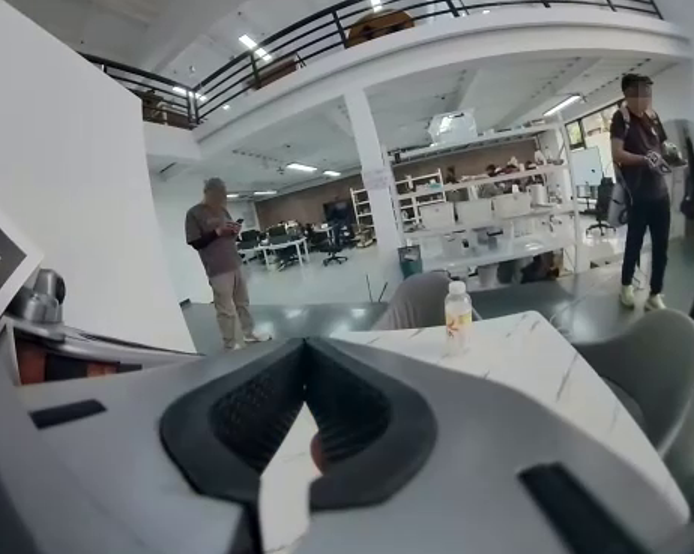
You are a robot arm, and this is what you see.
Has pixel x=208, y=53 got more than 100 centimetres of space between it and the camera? yes
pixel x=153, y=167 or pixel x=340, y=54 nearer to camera pixel x=340, y=54
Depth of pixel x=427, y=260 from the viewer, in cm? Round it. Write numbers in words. two hundred fifty-eight centimetres
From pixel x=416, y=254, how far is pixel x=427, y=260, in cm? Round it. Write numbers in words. forty-seven centimetres
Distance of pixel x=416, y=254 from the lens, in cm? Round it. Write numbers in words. two hundred eighteen centimetres
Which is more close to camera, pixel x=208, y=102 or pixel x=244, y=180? pixel x=208, y=102
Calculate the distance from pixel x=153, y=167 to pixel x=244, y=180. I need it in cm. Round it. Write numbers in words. two hundred seven centimetres
